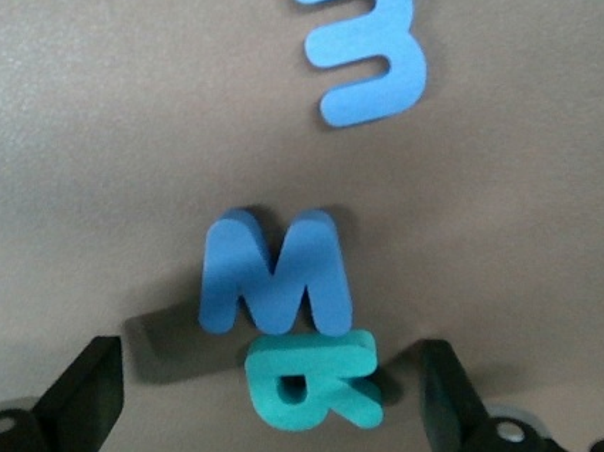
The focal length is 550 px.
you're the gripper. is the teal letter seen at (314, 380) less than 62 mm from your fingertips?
Yes
